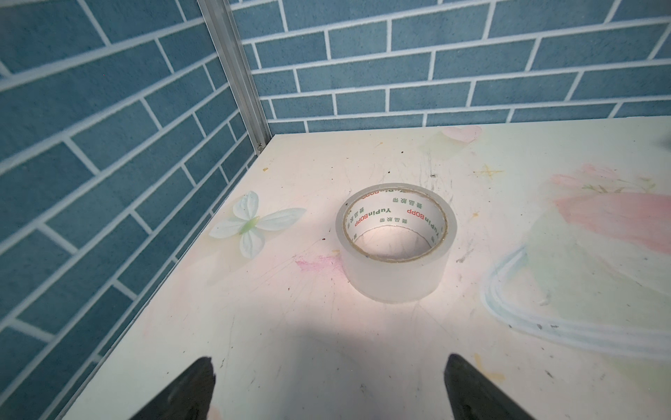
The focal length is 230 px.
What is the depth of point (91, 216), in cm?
24.1
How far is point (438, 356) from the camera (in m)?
0.17
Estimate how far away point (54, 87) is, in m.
0.21
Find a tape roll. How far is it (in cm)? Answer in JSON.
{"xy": [396, 282], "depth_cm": 17.3}
